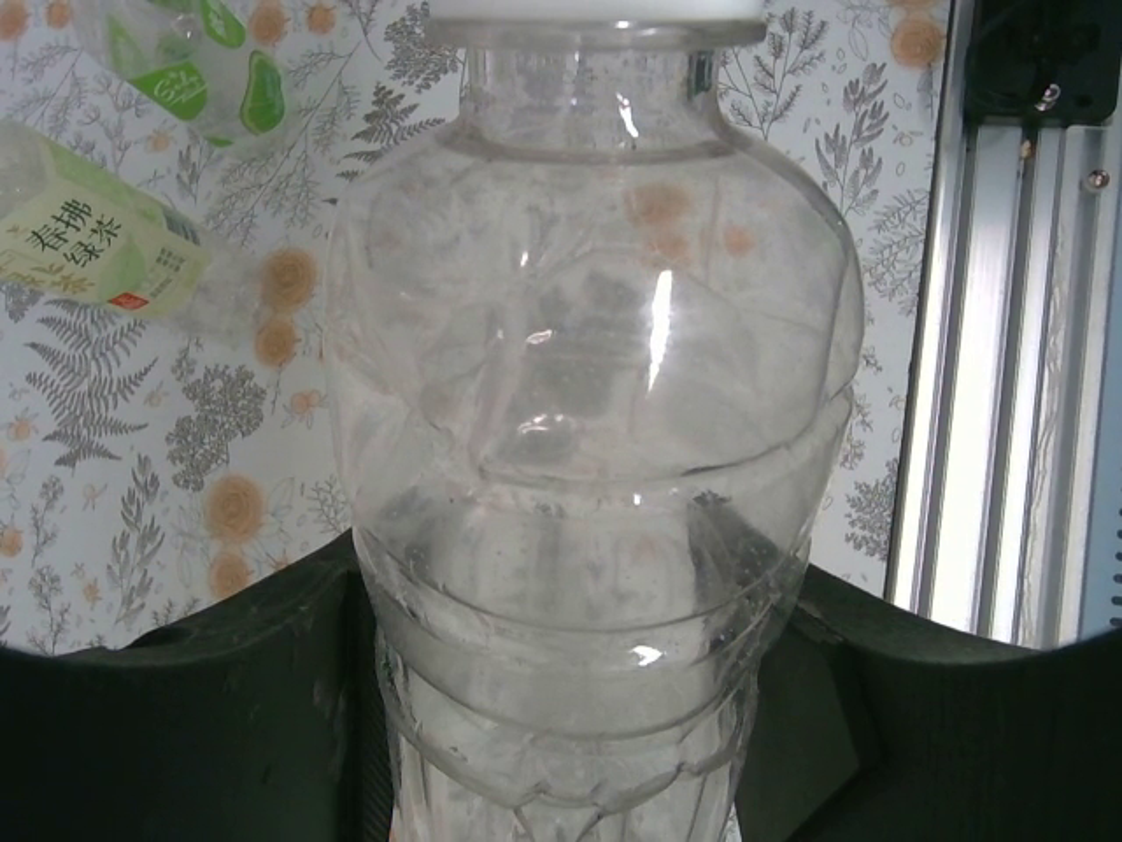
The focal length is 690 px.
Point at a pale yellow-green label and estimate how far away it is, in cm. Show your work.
Pixel: (92, 241)
Opposite edges: (76, 299), (131, 187)
Span in the image = sqrt((131 - 76)**2 + (299 - 187)**2) = 125 px
Real span ~ 5.8 cm
Distance from the camera = focal length * real span / span in the image = 690 * 5.8 / 125 = 32.0 cm
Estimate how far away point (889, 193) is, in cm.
37.7
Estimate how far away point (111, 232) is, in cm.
30.0
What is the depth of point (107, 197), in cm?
29.5
